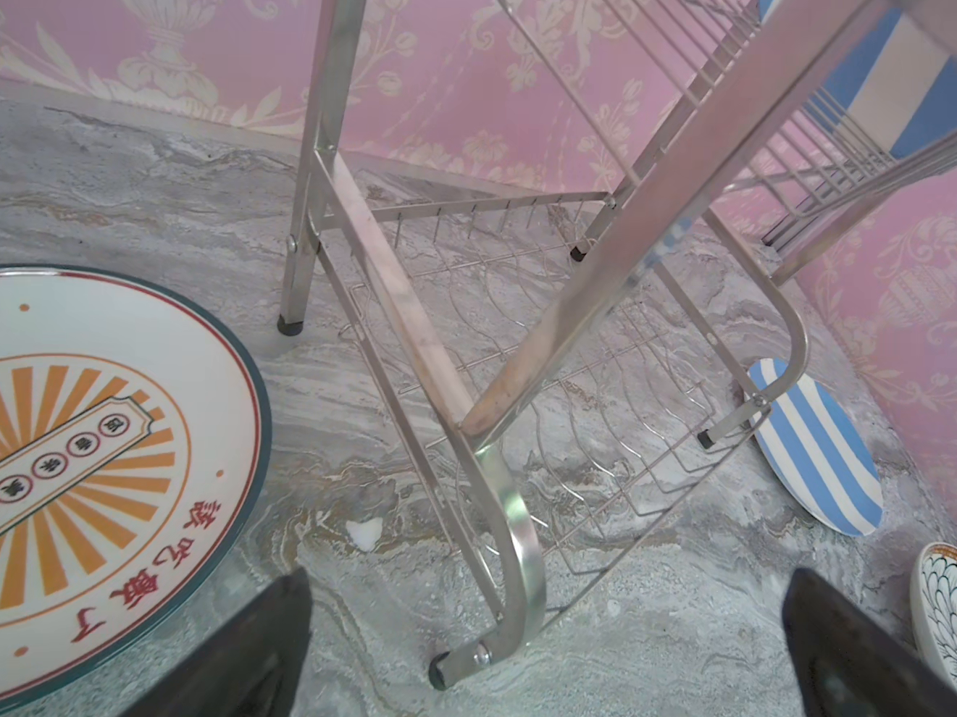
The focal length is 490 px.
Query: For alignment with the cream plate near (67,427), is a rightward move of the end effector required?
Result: no
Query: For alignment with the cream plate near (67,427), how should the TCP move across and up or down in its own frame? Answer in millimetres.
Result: 244 to the left, then 69 down
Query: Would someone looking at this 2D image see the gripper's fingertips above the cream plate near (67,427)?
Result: no
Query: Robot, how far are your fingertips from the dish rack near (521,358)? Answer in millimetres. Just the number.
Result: 72
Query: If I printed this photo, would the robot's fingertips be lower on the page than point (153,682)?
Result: no
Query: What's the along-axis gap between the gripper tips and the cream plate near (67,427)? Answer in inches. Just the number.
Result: 5.3
